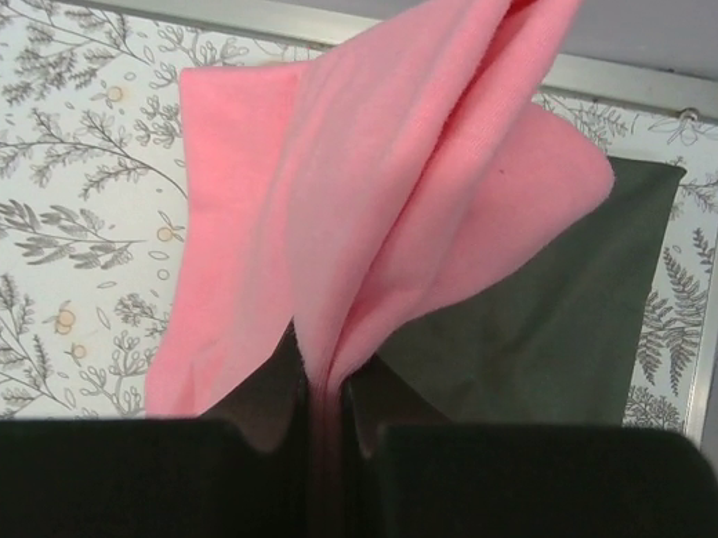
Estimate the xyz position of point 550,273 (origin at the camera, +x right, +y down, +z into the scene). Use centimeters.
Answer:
(9.8, 0.2, 28.2)

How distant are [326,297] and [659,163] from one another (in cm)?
23.8

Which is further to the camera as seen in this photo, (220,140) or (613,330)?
(613,330)

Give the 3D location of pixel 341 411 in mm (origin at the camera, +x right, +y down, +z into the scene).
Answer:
(-3, 23, 87)

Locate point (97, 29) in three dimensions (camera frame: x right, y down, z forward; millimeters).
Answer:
(-156, -143, 310)

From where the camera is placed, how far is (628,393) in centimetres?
29.3

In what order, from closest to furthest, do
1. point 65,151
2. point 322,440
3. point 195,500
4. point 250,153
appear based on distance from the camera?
point 195,500, point 322,440, point 250,153, point 65,151

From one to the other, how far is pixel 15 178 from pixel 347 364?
29.3 cm

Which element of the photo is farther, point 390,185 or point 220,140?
point 220,140

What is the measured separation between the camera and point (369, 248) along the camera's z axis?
9.7 cm

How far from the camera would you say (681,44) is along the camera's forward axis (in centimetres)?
29.2

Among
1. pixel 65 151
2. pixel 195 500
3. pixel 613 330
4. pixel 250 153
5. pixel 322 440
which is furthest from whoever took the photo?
pixel 65 151

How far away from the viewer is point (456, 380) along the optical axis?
0.904 ft

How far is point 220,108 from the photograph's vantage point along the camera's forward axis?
0.247 metres

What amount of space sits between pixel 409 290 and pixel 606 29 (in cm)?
25.7

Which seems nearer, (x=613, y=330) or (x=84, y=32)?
(x=613, y=330)

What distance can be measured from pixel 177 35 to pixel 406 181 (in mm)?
273

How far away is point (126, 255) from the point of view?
0.985 feet

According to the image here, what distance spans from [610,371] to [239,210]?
200 mm

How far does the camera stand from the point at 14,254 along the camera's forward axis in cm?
30.1

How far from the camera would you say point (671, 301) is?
0.975 feet

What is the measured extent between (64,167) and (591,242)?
294 millimetres

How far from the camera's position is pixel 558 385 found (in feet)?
0.915
